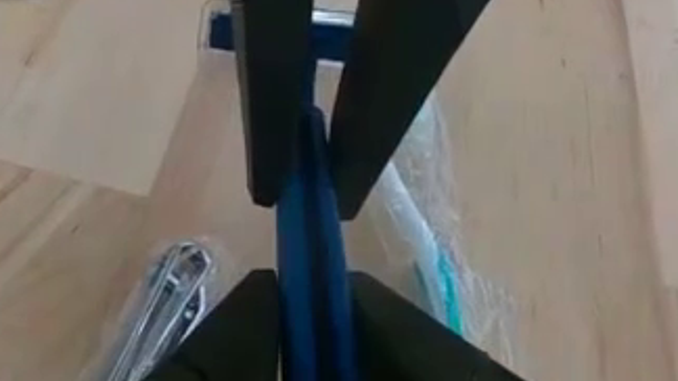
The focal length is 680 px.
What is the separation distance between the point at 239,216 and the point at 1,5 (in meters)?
0.106

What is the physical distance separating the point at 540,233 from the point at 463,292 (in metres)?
0.032

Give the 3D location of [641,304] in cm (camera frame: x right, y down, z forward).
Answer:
(7.8, 3.0, 18.8)

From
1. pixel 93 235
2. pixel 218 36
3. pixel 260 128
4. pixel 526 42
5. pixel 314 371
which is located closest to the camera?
pixel 314 371

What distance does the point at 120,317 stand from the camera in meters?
0.155

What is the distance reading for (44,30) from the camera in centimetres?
20.0

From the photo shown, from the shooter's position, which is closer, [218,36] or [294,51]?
[294,51]

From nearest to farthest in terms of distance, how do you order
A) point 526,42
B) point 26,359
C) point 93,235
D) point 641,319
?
point 26,359 → point 93,235 → point 641,319 → point 526,42

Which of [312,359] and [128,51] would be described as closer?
[312,359]

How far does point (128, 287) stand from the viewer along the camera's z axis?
0.159 m

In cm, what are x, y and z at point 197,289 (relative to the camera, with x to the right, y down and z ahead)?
(-3.2, 2.3, 15.3)

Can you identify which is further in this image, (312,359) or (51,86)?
(51,86)

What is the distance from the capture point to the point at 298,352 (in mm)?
89

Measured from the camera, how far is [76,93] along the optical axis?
189 millimetres

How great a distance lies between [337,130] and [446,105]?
4.13 inches

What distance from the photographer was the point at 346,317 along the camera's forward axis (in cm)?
9.4

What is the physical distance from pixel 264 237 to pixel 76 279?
4.8 centimetres

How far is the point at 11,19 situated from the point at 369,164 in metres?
0.143

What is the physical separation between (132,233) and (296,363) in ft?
0.307

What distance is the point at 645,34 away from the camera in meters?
0.257

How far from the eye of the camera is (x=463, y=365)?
0.249 feet

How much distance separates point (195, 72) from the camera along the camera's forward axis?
0.203 m

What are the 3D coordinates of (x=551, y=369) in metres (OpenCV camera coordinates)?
(0.050, 0.043, 0.172)
